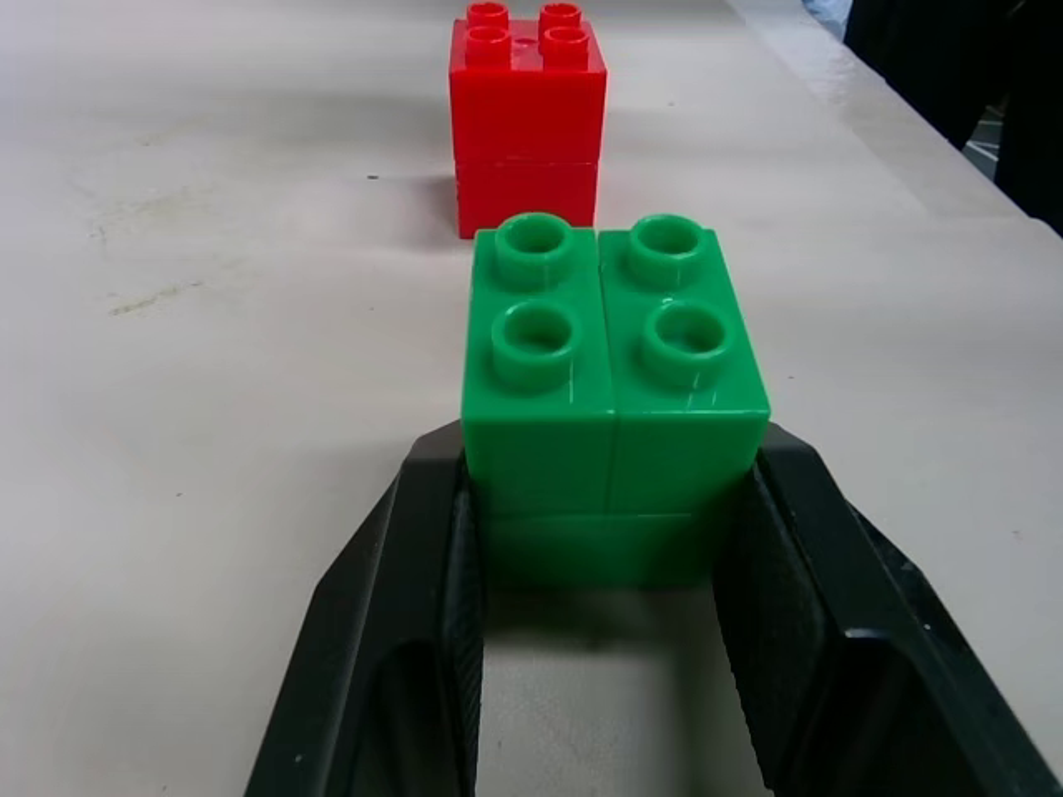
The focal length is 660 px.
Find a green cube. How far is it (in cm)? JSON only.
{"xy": [537, 402], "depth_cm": 7.1}
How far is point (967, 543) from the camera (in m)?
0.09
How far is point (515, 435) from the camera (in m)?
0.07
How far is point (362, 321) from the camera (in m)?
0.12
